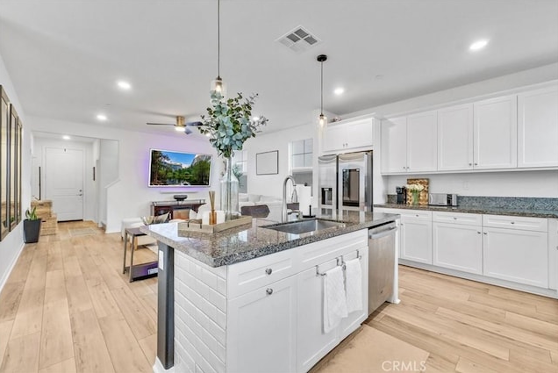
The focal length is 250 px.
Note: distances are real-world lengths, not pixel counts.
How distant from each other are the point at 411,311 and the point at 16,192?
5604 millimetres

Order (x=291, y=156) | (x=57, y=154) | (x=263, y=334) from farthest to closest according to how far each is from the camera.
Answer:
(x=57, y=154) > (x=291, y=156) > (x=263, y=334)

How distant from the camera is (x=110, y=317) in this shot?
2.23 metres

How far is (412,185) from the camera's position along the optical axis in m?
3.89

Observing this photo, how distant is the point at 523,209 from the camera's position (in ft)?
10.1

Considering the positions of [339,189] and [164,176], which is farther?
[164,176]

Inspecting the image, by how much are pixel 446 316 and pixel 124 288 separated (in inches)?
133

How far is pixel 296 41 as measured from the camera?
2.44 m

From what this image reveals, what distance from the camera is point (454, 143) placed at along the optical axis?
343 centimetres

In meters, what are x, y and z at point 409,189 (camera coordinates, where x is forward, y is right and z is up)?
(3.94, 2.08, -0.04)

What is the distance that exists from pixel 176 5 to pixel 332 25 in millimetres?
1314

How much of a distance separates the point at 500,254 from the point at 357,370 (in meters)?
2.48

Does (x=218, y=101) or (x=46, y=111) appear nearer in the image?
(x=218, y=101)

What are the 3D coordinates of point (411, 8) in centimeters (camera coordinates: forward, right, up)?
(199, 107, 144)

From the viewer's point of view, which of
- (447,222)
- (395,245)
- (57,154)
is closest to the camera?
(395,245)

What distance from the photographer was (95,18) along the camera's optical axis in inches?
83.0

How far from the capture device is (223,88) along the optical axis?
2014mm

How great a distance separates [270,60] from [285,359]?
9.23 feet

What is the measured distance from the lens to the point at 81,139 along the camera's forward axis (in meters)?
7.69

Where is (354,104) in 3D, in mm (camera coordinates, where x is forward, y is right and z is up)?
(4395, 1352, 1469)

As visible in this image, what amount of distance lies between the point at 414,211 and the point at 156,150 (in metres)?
6.25

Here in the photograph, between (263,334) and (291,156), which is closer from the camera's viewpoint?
(263,334)

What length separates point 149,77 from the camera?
3279 millimetres
